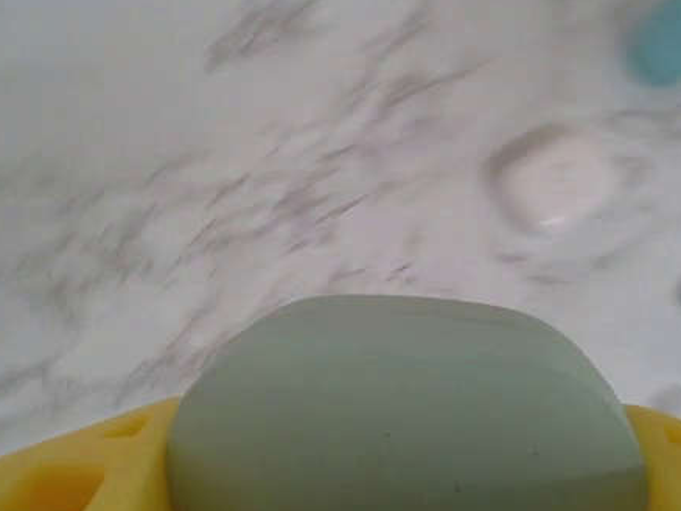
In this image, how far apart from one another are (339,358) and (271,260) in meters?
0.233

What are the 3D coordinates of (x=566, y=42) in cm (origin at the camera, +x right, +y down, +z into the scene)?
(13.0, -12.2, 33.6)

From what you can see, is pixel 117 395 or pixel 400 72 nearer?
pixel 117 395

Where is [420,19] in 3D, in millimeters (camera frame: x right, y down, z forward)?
(45, -132, 335)

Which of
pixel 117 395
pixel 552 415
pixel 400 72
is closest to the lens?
pixel 552 415

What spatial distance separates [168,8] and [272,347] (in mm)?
304

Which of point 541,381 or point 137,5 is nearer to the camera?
point 541,381

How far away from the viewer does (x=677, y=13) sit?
31.5cm

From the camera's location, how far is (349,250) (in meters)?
0.303

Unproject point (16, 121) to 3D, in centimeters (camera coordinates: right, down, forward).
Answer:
(-15.8, -6.6, 31.2)

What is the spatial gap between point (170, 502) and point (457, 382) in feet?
0.126

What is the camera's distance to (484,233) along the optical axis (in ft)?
1.011

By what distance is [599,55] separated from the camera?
1.099 feet

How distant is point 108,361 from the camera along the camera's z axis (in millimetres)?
287

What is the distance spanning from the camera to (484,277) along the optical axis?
0.303 meters

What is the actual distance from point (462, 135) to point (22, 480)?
28.5cm

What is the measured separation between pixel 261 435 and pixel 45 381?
0.814 feet

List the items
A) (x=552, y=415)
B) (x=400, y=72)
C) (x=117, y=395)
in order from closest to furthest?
1. (x=552, y=415)
2. (x=117, y=395)
3. (x=400, y=72)

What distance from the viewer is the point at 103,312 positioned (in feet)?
0.959

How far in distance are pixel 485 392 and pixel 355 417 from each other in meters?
0.015

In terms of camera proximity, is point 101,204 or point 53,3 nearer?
point 101,204

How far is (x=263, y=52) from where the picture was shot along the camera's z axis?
1.070 ft

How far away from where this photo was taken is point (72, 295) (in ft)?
0.963
